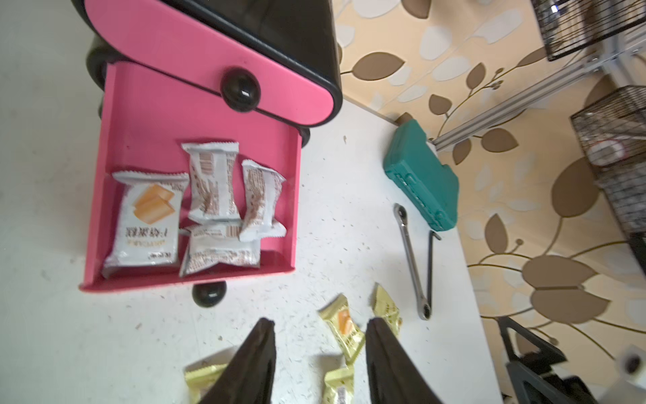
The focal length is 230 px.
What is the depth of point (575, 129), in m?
0.476
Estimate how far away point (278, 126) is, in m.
0.275
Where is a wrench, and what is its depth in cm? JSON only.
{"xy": [400, 212], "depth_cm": 52.6}
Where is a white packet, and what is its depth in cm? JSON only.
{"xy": [212, 156], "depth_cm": 22.5}
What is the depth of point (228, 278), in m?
0.208
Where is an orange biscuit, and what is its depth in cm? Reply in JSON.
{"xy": [153, 209], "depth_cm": 19.6}
